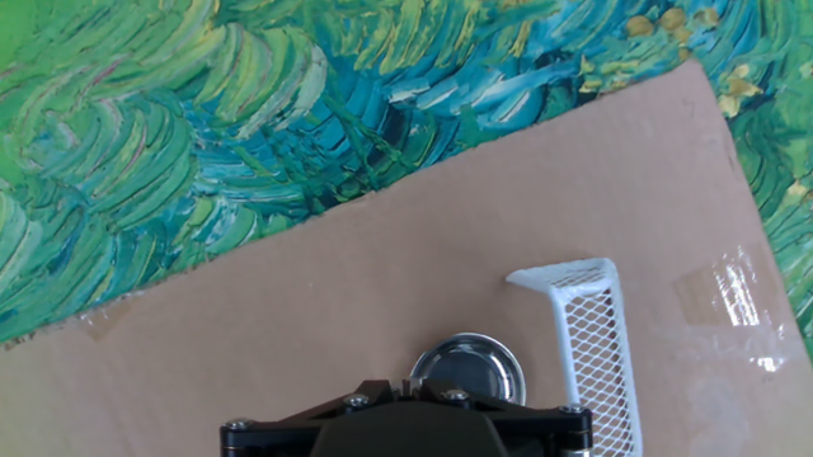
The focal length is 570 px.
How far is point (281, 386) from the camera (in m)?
0.288
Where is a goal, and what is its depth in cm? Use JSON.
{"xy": [587, 333], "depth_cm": 30.7}
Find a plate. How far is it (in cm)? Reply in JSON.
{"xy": [470, 372], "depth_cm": 29.5}
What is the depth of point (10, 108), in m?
0.269
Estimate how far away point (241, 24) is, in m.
0.285
